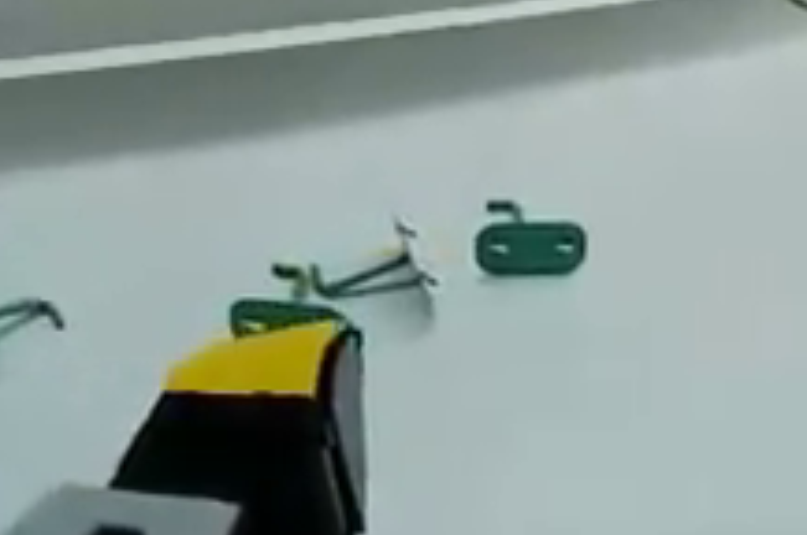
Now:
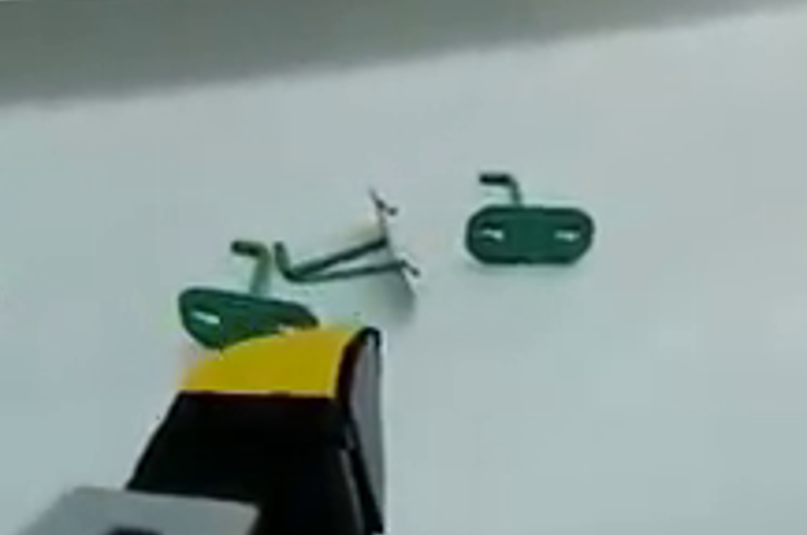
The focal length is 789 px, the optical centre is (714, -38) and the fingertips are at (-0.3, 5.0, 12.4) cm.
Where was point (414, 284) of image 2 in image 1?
[433, 294]
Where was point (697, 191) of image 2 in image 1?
[684, 210]
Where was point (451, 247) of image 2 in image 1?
[465, 262]
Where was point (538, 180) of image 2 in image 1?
[537, 205]
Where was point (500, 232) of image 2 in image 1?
[505, 246]
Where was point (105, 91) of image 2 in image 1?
[137, 150]
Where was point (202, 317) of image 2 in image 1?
[249, 325]
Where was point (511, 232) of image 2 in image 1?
[514, 246]
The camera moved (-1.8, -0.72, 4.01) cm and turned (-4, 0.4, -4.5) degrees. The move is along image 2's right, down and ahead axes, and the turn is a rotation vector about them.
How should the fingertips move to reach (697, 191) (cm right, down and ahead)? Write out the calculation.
Match in image 1: (684, 210)
Lens distortion: too large to triangulate
Estimated depth ≈ 31.7 cm
Right of the camera ≈ -0.7 cm
Down from the camera ≈ 9.5 cm
From the fingertips = (right, down, depth) - fingertips = (-0.7, 9.5, 31.7) - (-0.3, 5.0, 12.4) = (-0.4, 4.5, 19.3) cm
Between the fingers? no
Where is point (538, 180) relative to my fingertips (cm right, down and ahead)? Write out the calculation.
Match in image 1: (537, 205)
Lens distortion: too large to triangulate
Estimated depth ≈ 29.4 cm
Right of the camera ≈ -6.9 cm
Down from the camera ≈ 8.5 cm
From the fingertips = (right, down, depth) - fingertips = (-6.9, 8.5, 29.4) - (-0.3, 5.0, 12.4) = (-6.6, 3.5, 17.0) cm
Between the fingers? no
